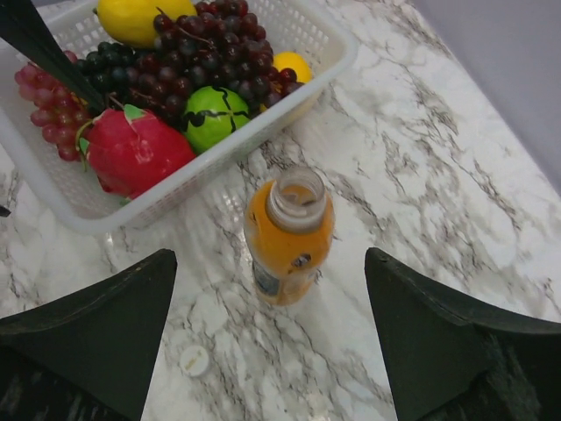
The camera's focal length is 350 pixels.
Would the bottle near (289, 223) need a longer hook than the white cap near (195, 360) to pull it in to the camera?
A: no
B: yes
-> A: no
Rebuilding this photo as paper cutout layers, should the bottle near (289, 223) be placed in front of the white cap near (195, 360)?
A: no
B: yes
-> B: yes
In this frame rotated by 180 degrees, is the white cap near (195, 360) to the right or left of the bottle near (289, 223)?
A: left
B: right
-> B: right
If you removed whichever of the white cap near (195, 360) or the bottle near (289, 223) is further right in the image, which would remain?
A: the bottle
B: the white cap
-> B: the white cap
